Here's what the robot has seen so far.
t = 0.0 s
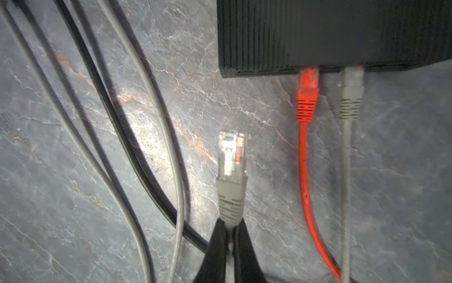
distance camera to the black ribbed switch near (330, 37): 9.6cm.
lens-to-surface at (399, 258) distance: 14.1cm.
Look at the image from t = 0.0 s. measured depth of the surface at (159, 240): 15.8cm.
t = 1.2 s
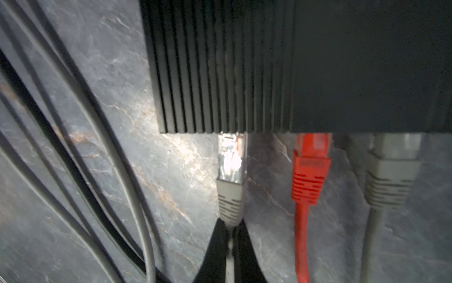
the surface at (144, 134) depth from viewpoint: 10.0cm.
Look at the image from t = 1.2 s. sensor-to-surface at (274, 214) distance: 9.6cm.
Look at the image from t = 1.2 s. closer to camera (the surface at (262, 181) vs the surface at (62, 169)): The surface at (262, 181).
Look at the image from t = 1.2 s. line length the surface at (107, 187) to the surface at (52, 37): 9.6cm.
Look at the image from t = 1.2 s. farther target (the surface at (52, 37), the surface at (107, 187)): The surface at (107, 187).
